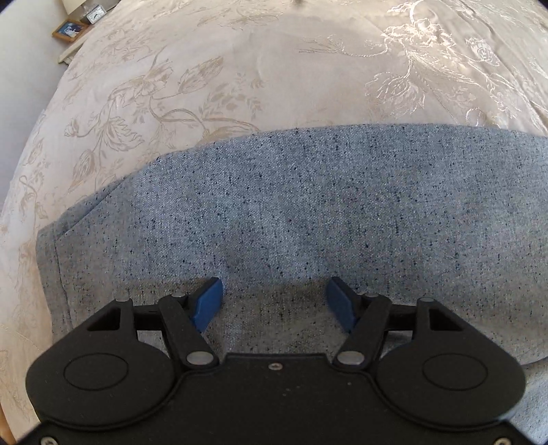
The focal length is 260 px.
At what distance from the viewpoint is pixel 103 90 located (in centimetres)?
28.7

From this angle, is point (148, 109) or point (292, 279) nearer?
point (292, 279)

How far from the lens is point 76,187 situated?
22.5cm

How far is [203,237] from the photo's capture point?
152 mm

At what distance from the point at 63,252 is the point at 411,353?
26.4 cm

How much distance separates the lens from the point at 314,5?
247mm

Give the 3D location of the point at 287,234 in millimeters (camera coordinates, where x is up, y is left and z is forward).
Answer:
(-8, -8, 150)

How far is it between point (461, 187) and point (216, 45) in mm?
298

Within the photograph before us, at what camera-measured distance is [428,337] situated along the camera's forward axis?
0.060 metres

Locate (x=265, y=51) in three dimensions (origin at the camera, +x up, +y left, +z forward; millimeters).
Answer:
(178, 8, 222)

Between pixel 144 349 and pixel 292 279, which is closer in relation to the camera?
pixel 144 349

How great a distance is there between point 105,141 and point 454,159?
1.118ft

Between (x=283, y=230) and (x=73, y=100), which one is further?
(x=73, y=100)

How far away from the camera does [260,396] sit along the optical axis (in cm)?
4.6

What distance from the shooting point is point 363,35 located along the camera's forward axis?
20.6 cm

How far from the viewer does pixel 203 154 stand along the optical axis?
171 mm

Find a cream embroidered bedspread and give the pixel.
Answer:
(239,68)

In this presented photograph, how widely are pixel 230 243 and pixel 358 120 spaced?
0.417ft
